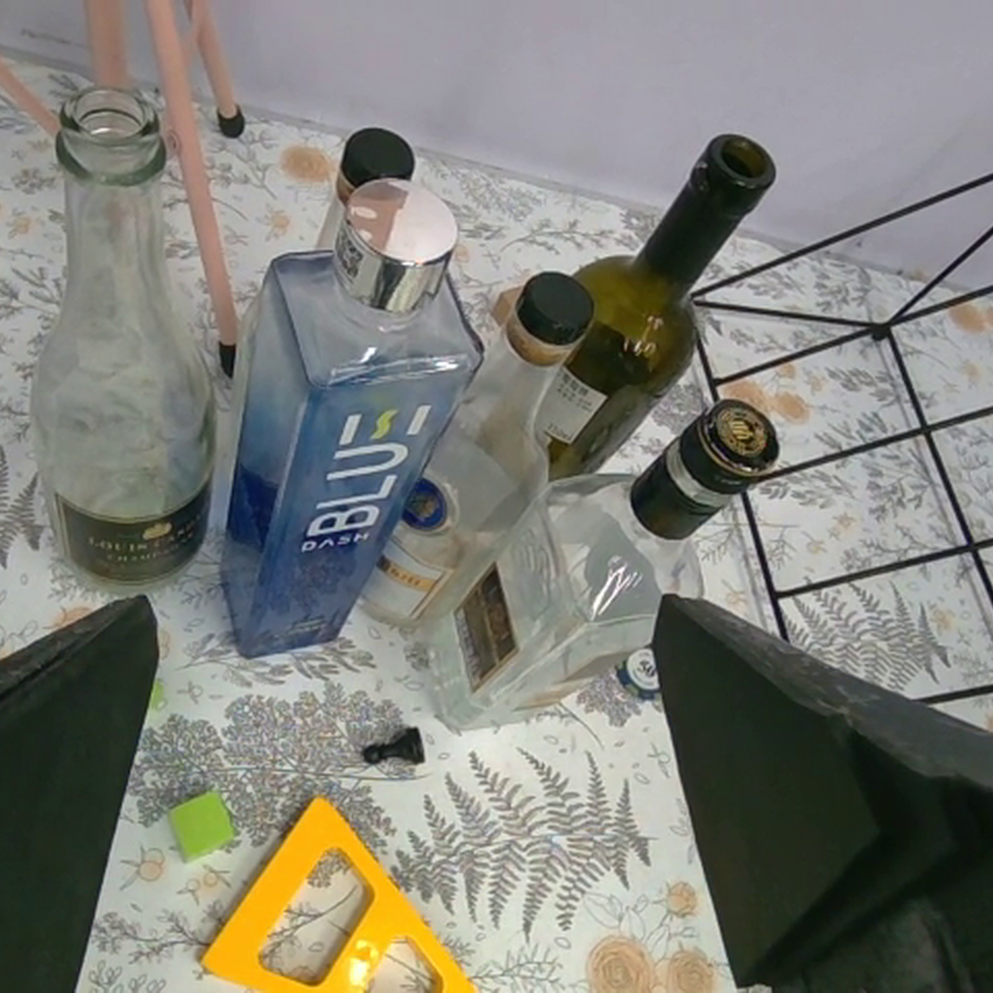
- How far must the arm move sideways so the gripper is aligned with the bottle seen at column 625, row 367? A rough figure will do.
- 10 centimeters right
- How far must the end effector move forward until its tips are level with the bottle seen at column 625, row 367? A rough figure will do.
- approximately 24 centimeters
